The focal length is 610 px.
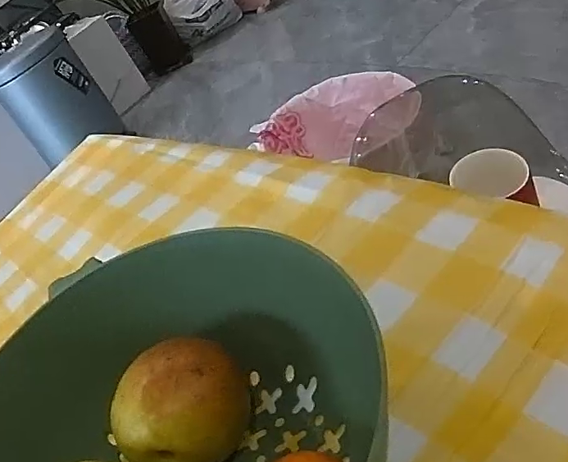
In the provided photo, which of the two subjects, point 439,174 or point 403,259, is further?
point 439,174

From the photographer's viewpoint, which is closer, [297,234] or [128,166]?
[297,234]

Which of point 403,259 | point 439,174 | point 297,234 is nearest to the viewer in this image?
point 403,259

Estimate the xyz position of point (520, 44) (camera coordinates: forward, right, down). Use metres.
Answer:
(1.251, 0.537, -0.421)

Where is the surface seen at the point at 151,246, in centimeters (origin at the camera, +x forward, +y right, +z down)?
(27.0, -5.9, 0.7)

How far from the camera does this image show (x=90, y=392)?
27.4 cm

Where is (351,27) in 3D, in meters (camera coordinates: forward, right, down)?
(1.673, 0.208, -0.575)

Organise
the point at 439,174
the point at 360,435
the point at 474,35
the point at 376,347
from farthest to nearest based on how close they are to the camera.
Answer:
the point at 474,35 > the point at 439,174 > the point at 360,435 > the point at 376,347

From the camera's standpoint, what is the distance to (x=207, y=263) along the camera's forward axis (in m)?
0.265

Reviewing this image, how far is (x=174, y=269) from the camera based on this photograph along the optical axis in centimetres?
27.1

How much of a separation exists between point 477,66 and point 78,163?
95.6 centimetres

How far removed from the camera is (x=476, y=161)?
0.575 meters

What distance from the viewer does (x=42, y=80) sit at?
4.654 feet

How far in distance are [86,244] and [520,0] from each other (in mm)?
1369

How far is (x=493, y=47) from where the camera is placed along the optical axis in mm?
1287

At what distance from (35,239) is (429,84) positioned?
0.477 metres

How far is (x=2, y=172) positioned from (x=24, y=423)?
59.20 inches

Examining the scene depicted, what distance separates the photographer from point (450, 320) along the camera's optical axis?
27.6 centimetres

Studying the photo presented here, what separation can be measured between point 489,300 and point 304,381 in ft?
0.311

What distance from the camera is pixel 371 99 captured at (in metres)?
0.867

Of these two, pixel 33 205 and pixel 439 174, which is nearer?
pixel 33 205

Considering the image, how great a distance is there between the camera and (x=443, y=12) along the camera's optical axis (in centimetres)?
151.3

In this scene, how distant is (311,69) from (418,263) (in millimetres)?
1332
